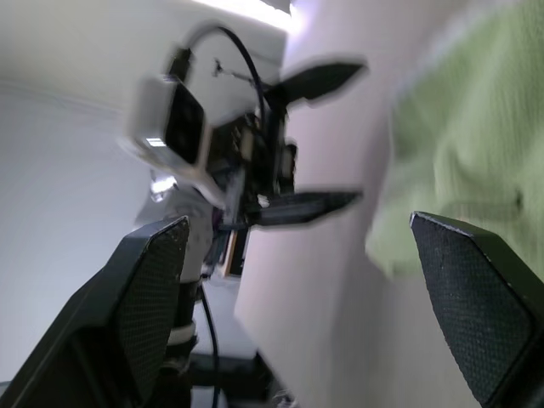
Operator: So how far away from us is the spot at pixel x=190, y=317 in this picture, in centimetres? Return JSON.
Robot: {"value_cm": 31.6}
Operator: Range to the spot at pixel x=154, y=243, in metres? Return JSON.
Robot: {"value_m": 0.076}
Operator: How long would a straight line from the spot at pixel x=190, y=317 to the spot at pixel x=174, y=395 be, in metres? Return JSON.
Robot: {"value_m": 0.066}
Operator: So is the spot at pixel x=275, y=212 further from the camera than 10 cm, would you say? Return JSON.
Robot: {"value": true}
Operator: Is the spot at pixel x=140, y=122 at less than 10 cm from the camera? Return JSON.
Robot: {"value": false}
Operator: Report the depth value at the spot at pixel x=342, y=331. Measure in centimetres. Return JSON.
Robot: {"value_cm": 27.0}
